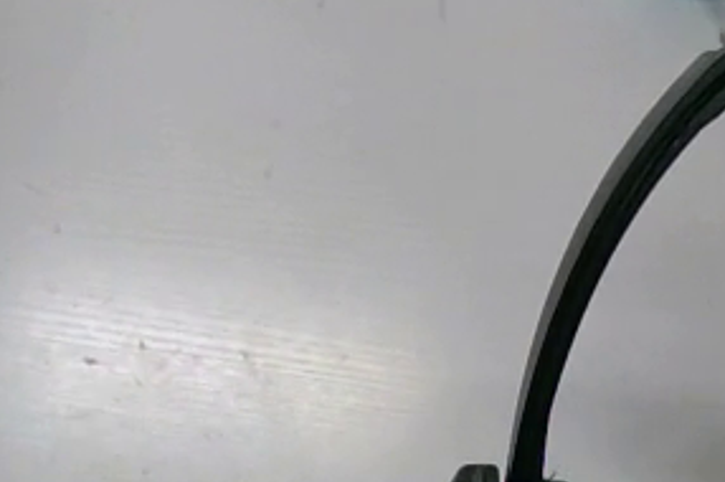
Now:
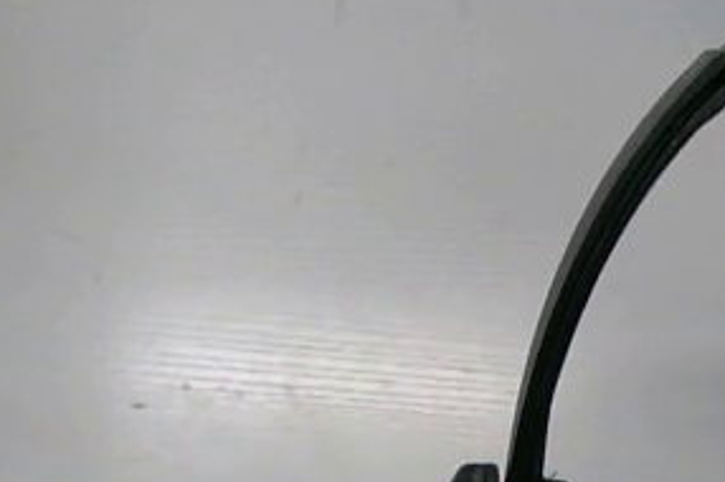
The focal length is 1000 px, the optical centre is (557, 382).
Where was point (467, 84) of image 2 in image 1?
[440, 83]
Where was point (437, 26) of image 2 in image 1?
[415, 25]
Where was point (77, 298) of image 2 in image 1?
[34, 249]
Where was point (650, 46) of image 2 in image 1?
[611, 68]
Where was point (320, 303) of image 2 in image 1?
[283, 276]
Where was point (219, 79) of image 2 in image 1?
[197, 49]
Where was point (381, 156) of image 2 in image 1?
[353, 141]
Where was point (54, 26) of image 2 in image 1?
out of view
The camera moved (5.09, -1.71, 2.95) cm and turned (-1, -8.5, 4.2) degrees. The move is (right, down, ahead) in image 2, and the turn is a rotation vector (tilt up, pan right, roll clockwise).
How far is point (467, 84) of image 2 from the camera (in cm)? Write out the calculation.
Same point in image 1: (440, 83)
Lens distortion: small
With the camera's turn undone = (440, 83) rotated by (1, 8.5, -4.2) degrees = (566, 70)
Shift in x = 566 − 467 = 99 px
Pixels from centre = 566 − 557 = 9 px
Depth = (focal length × move right − pixels from centre × move ahead) ÷ shift = (1000 × 5.09 − 9 × 2.95) ÷ 99 = (5090 − 26.55) ÷ 99 = 5063.45 ÷ 99 = 51.1 cm
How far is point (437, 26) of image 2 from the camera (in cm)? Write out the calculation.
Same point in image 1: (415, 25)
Lens distortion: small
With the camera's turn undone = (415, 25) rotated by (1, 8.5, -4.2) degrees = (538, 15)
Shift in x = 538 − 437 = 101 px
Pixels from centre = 538 − 557 = -19 px
Depth = (focal length × move right − pixels from centre × move ahead) ÷ shift = (1000 × 5.09 − (-19) × 2.95) ÷ 101 = (5090 − (-56.05)) ÷ 101 = 5146.05 ÷ 101 = 51.0 cm
